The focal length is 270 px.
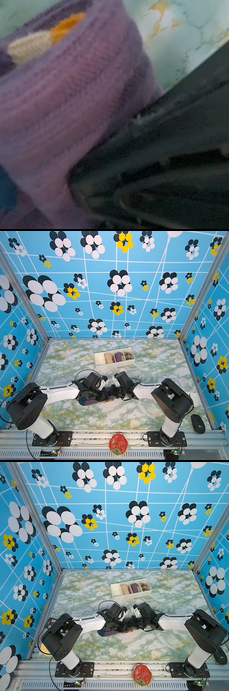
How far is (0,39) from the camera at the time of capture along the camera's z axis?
83 millimetres

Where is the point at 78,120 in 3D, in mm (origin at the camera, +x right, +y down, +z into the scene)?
(-9, 1, 68)

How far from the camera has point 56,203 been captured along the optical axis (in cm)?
8.0

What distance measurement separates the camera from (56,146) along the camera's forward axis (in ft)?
0.227

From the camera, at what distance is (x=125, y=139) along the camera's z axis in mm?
70

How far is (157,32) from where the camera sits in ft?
0.368

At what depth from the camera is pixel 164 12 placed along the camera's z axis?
0.112 m

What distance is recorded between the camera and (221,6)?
0.127 m

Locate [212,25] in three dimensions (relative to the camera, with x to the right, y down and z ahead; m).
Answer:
(0.047, -0.040, 0.127)

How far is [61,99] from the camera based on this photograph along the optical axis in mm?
64

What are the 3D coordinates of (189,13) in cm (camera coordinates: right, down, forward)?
(3.4, -4.3, 11.9)

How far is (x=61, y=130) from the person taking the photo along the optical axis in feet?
0.221
